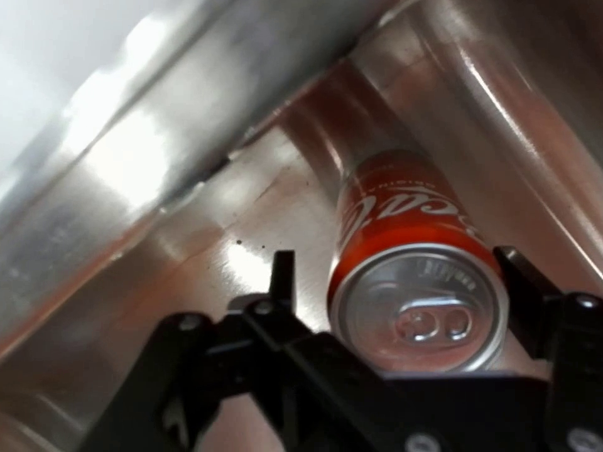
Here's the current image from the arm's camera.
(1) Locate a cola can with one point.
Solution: (405,220)
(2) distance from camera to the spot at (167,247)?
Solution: About 24.8 centimeters.
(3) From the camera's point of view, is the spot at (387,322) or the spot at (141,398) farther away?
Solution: The spot at (387,322) is deeper.
